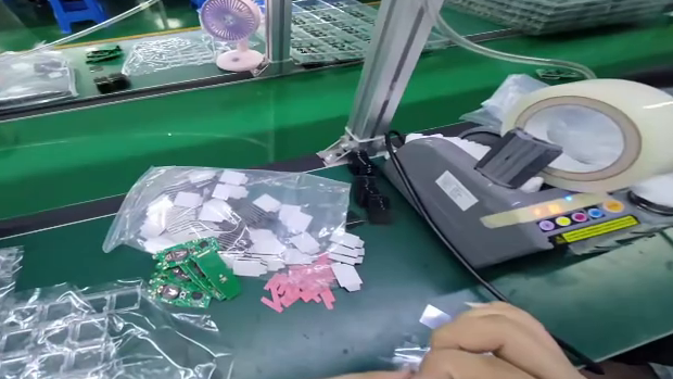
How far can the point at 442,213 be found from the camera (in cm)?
44.4

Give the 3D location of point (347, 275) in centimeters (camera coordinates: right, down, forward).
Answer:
(0.7, 12.5, 41.2)

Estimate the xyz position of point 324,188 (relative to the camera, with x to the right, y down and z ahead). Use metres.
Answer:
(-0.018, -0.003, 0.484)

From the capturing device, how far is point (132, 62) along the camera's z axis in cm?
70.4

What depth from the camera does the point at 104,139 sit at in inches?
27.53

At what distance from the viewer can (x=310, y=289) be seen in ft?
1.301

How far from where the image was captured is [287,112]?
83.7 cm

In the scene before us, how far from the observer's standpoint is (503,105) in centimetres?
43.4

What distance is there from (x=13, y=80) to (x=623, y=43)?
64.71 inches

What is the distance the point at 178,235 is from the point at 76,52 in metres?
0.765

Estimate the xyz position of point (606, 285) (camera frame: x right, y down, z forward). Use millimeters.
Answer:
(286, 136, 481)

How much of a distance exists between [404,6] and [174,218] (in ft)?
1.275

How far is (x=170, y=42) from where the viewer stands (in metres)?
0.801

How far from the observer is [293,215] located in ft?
1.495

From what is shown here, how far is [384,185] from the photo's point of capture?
52.1 centimetres
